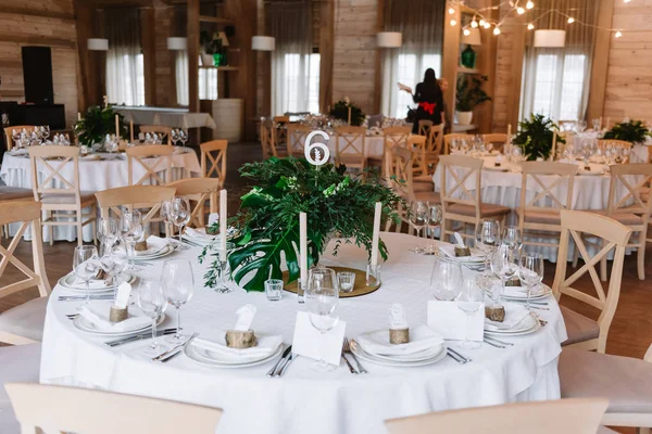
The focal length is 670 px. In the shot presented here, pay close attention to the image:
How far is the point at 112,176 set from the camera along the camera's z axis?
21.0ft

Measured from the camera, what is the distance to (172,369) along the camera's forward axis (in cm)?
188

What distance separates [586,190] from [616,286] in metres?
3.15

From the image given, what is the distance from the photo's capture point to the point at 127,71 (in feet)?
58.6

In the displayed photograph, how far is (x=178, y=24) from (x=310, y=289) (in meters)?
16.1

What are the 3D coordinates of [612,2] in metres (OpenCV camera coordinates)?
(4.84, -3.62, 11.30)

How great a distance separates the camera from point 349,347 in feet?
6.69

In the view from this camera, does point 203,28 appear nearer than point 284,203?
No

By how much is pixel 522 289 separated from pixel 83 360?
160 cm

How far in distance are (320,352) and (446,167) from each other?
15.0 ft

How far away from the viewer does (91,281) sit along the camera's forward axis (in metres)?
2.59

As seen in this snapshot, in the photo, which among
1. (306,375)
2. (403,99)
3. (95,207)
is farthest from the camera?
(403,99)

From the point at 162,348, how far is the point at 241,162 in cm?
1056

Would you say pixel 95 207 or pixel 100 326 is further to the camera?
pixel 95 207

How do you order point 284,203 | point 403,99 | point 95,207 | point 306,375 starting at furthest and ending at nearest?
point 403,99 > point 95,207 > point 284,203 > point 306,375

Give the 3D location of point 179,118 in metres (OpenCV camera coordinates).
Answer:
(-3.06, -2.06, 14.00)

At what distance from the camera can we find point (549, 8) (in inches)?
481

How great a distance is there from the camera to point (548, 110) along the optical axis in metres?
12.9

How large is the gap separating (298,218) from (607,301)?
4.93 feet

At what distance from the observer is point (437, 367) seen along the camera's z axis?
1.92 metres

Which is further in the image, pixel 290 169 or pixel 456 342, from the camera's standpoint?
pixel 290 169

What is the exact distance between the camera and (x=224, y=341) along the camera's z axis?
2.04 metres

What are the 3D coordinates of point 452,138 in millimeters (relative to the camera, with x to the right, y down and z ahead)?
(1465, -912, 7746)
